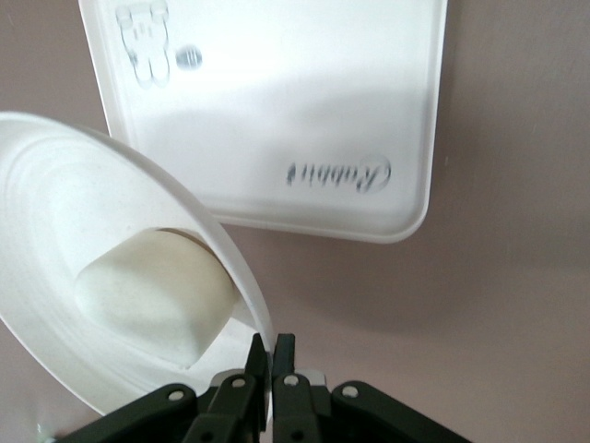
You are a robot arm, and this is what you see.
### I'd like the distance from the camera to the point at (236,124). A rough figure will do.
Depth: 31 centimetres.

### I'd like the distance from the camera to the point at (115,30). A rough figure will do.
Depth: 32 centimetres.

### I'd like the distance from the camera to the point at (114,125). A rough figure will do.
Depth: 36 centimetres.

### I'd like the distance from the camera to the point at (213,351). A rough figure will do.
Depth: 21 centimetres.

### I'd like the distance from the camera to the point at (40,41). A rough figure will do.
Depth: 37 centimetres.

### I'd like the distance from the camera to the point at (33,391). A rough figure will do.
Depth: 69 centimetres.

